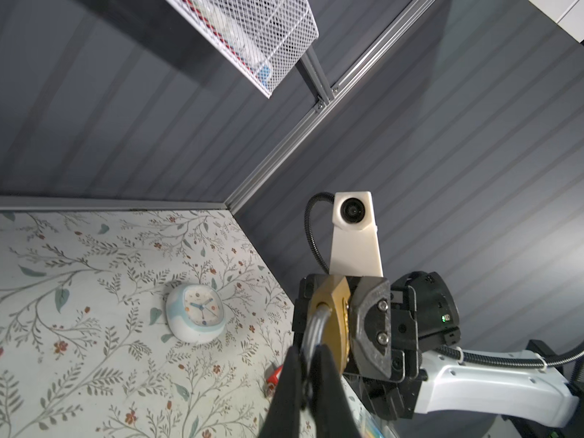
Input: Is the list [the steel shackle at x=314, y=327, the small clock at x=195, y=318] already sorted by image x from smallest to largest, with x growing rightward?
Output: no
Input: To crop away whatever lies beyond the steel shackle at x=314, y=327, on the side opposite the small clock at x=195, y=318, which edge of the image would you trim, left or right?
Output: right
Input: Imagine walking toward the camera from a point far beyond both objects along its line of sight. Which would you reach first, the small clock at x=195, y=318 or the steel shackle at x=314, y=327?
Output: the small clock
